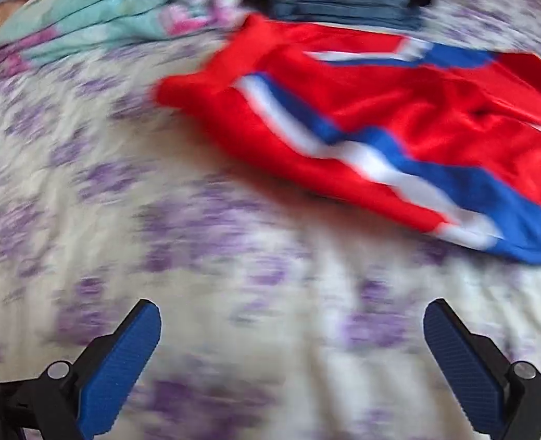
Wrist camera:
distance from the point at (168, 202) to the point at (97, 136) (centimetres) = 11.0
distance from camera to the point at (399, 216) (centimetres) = 16.6
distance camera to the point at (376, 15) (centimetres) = 39.3
